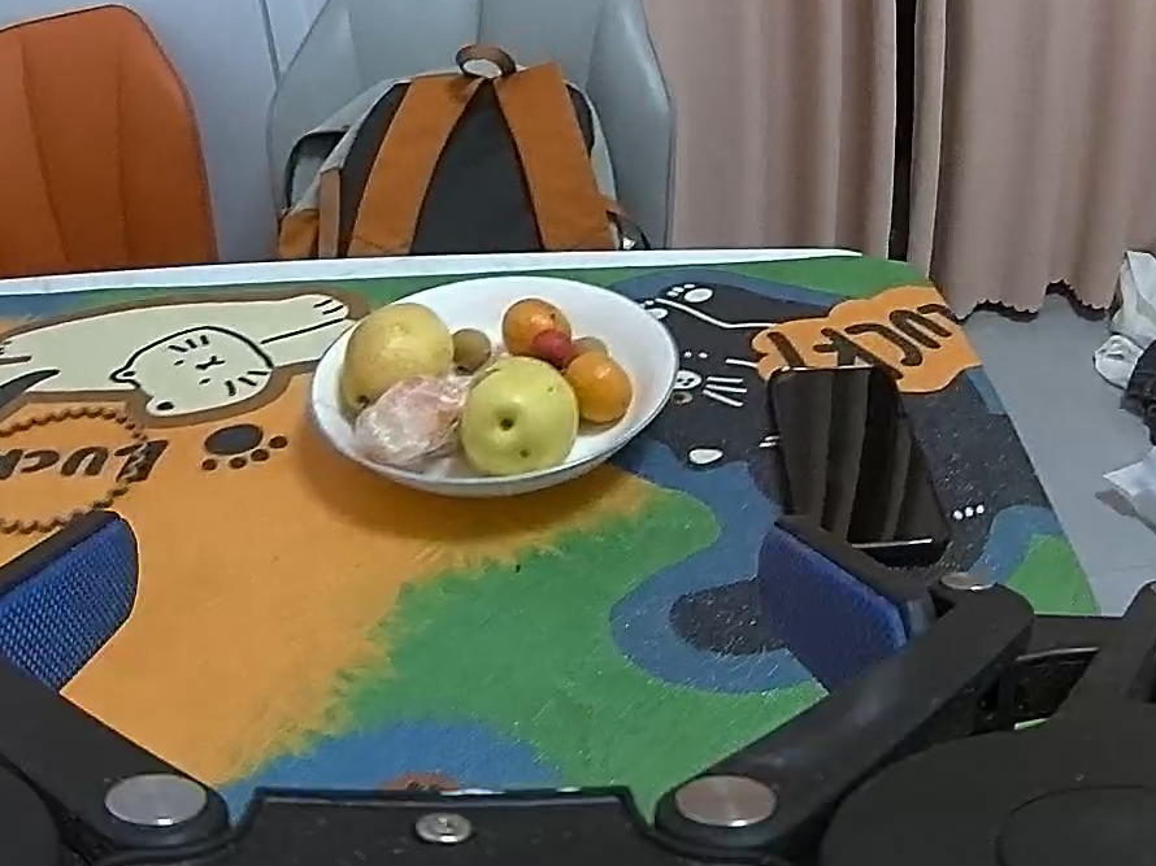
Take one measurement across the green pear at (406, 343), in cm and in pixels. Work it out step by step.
Physical span ≈ 6.4 cm
Opposite edges: (342, 373), (443, 326)
Apparent span = √((443 - 342)² + (373 - 326)²) = 111 px
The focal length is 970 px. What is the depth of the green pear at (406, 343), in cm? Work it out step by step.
Depth = focal length · physical span / apparent span = 970 · 6.4 / 111 = 55.9 cm
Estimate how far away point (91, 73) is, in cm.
126.8
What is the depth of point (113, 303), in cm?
77.6
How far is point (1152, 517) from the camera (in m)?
1.25
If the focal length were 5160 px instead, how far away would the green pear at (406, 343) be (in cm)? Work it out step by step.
Depth = focal length · physical span / apparent span = 5160 · 6.4 / 111 = 297.5 cm
